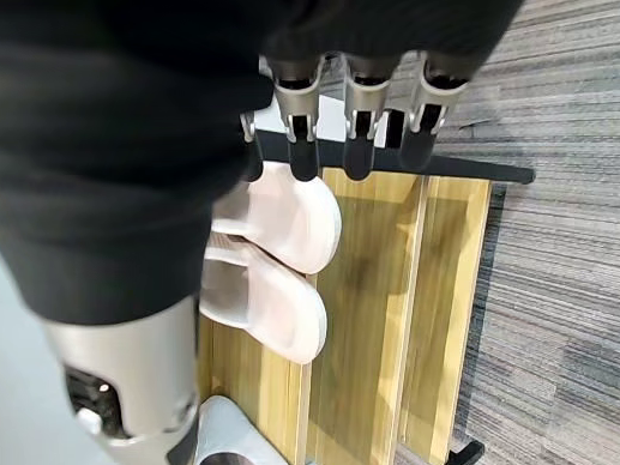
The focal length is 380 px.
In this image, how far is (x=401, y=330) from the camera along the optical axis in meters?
0.500

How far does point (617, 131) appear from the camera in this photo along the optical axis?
1.779ft

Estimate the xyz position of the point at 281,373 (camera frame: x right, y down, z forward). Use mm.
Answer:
(-31, 156, 405)

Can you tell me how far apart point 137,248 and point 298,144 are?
117 millimetres

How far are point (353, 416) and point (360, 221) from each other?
0.987 feet

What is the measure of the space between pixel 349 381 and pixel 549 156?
0.464 metres

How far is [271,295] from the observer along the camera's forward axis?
36.2 centimetres

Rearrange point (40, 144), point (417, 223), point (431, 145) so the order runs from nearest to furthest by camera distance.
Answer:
1. point (40, 144)
2. point (431, 145)
3. point (417, 223)

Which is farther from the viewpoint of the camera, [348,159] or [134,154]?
[348,159]

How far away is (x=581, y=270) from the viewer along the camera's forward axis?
580 millimetres

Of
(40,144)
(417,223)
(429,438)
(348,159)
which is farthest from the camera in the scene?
(429,438)

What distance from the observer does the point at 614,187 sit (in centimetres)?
54.7

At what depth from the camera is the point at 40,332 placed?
0.418 m

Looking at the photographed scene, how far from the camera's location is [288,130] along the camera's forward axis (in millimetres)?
150

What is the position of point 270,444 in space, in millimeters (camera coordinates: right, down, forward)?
(-45, 248, 423)

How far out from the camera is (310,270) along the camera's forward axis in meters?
0.325

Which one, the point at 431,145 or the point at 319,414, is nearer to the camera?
the point at 431,145

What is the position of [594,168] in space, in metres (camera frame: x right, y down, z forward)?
(0.408, -0.091, 0.564)

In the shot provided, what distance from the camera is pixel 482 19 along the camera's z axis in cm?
6.7

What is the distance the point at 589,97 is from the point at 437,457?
2.054ft

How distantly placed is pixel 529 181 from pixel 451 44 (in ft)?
2.093

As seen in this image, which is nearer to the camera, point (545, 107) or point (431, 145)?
point (431, 145)

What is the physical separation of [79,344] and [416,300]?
26.05 inches
